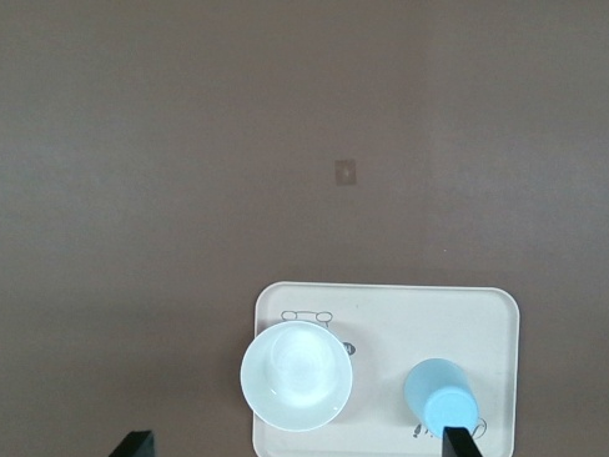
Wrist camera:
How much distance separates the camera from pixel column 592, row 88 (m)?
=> Looks like 0.549 m.
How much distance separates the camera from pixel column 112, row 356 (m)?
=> Looks like 0.579 m.
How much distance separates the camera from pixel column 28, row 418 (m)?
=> Looks like 0.584 m.
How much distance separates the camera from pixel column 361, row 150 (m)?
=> Looks like 0.565 m.
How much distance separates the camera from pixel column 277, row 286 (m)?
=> Looks like 0.567 m.
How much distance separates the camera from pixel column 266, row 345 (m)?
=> Looks like 0.536 m.
